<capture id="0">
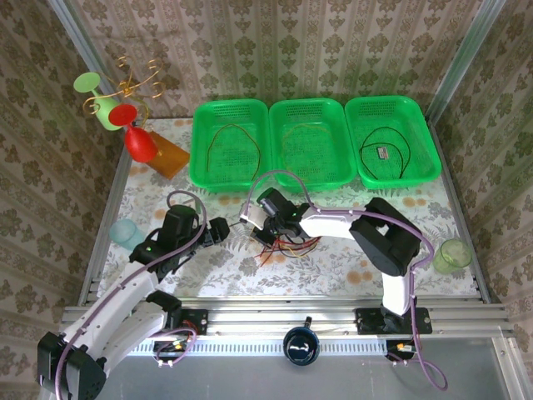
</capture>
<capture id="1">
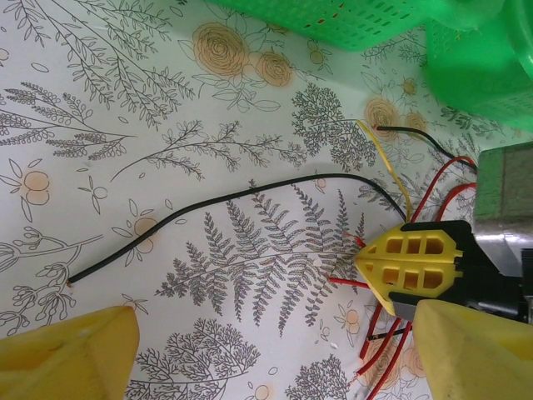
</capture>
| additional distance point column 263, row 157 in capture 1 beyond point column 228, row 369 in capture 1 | 3.2 cm. |
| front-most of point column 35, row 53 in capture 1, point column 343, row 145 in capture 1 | Point column 35, row 53 in capture 1. |
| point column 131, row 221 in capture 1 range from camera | 17.9 cm. |
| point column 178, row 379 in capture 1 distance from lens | 17.7 cm. |
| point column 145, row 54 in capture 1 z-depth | 19.7 cm. |
